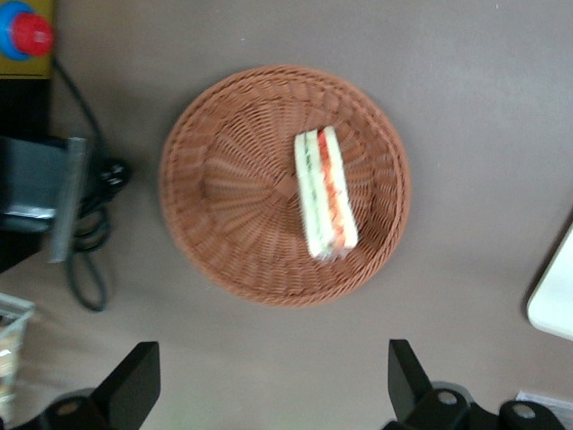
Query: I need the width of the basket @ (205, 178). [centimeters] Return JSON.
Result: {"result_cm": 28.9}
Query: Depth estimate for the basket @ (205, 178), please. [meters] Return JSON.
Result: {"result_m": 0.495}
